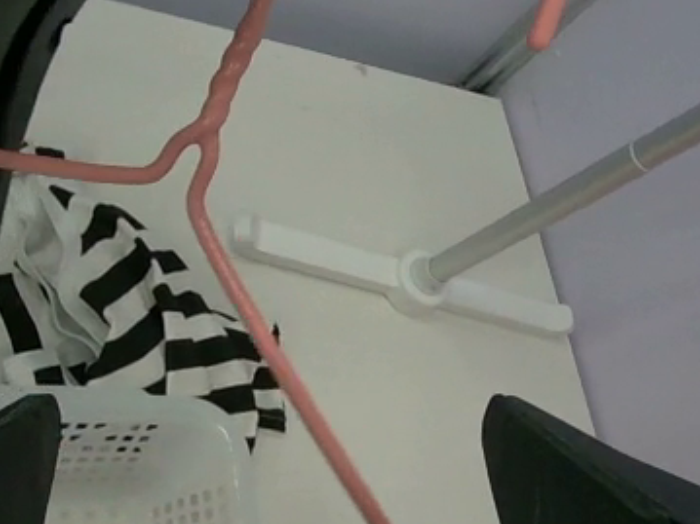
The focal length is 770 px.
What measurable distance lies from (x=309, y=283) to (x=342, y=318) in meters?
0.042

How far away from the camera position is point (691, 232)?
0.713 meters

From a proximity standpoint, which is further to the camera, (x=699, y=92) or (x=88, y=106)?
(x=699, y=92)

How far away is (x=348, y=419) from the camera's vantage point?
619 millimetres

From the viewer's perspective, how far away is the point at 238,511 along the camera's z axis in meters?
0.427

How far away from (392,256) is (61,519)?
385mm

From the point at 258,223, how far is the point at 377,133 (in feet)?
0.721

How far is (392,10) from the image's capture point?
835 millimetres

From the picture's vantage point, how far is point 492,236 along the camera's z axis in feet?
2.039

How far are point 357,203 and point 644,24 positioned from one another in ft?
1.084

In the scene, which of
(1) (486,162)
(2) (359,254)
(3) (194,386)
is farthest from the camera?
(1) (486,162)

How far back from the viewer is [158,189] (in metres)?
0.616

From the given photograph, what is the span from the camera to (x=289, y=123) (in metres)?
0.731

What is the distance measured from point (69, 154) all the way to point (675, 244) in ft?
1.762

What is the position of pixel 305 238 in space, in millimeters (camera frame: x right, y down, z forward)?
(-39, -19, 651)

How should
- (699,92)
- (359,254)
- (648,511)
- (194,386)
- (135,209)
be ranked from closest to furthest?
(648,511), (194,386), (135,209), (359,254), (699,92)

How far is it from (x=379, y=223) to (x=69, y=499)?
389 millimetres

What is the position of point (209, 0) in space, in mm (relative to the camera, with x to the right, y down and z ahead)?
(-141, -260, 768)

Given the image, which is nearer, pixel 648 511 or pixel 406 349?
pixel 648 511

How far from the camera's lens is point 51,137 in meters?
0.585

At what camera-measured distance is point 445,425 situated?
672 millimetres

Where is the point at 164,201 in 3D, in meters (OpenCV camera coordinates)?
(-0.151, -0.049, 0.614)

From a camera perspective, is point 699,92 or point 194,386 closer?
point 194,386
